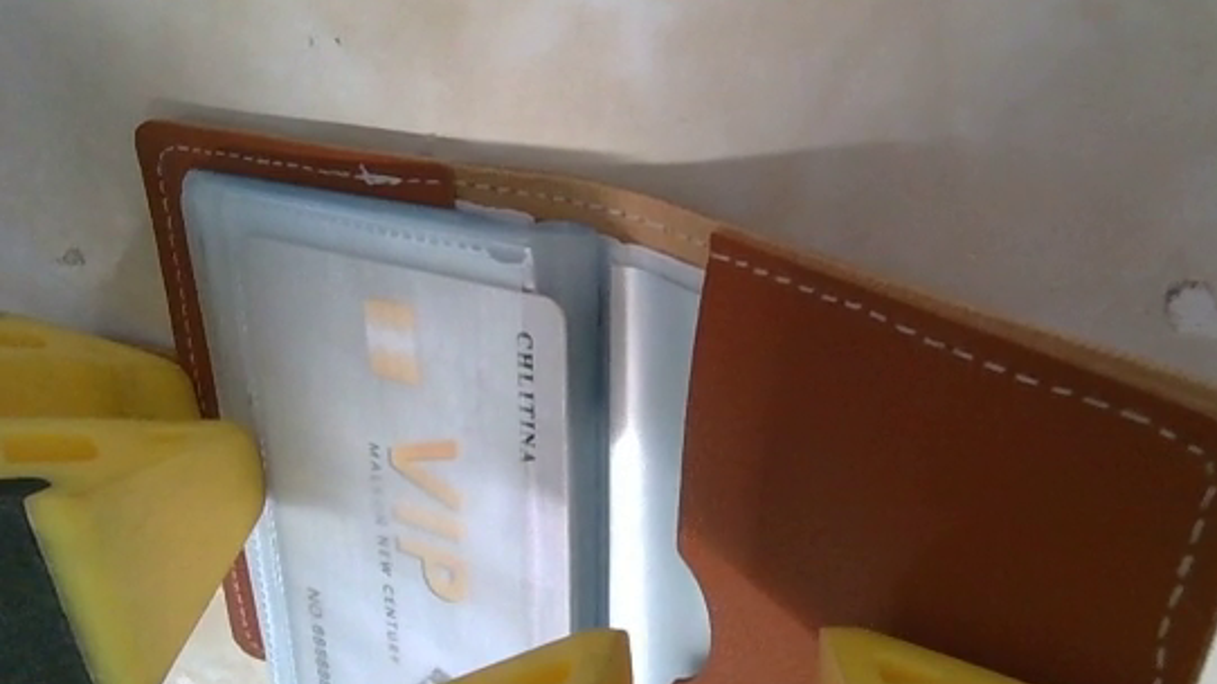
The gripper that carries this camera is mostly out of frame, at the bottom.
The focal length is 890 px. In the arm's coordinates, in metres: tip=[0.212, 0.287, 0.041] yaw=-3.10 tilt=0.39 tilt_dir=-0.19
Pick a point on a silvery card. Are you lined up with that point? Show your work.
Silvery card: at (648, 462)
Going straight down, the gripper lands at: (767, 595)
Gap right in the picture ≈ -0.021 m
Gap up in the picture ≈ 0.008 m
Picture right, in the arm's axes = (cos(yaw), sin(yaw)) = (cos(-3.10), sin(-3.10)) = (-0.999, -0.042)
Picture up, in the arm's axes = (-sin(yaw), cos(yaw)) = (0.042, -0.999)
Move = gap right × picture right + gap up × picture up = -0.021 × (-0.999, -0.042) + 0.008 × (0.042, -0.999) = (0.021, -0.007) m
Goal = tip + move = (0.212, 0.287) + (0.021, -0.007) = (0.233, 0.280) m
Distance to move = √(0.021² + (-0.007)²) = 0.022 m
Lined up (within 0.02 m)? 0.022 ≥ 0.02, so no
